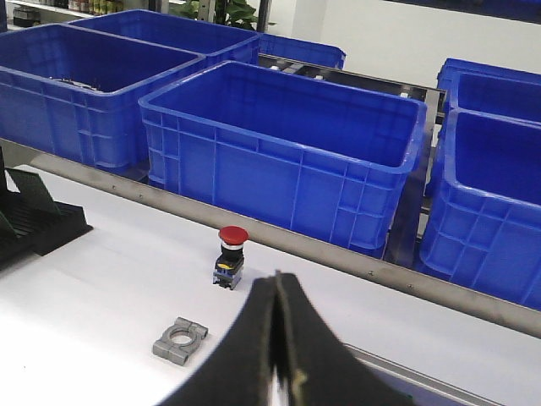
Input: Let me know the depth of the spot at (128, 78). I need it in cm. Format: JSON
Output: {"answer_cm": 97.7}
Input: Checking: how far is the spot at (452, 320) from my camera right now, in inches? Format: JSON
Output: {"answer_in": 21.3}
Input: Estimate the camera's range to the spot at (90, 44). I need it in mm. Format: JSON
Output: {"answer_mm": 977}
